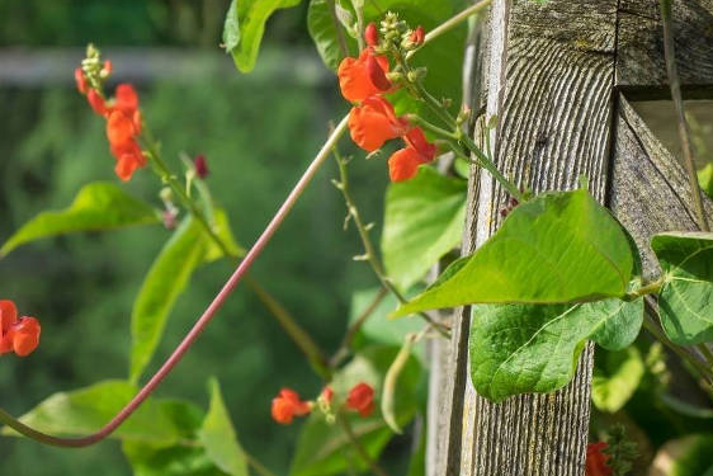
The range from the camera to the pink-tinged stem seen at (183, 343) is 61.4 cm.
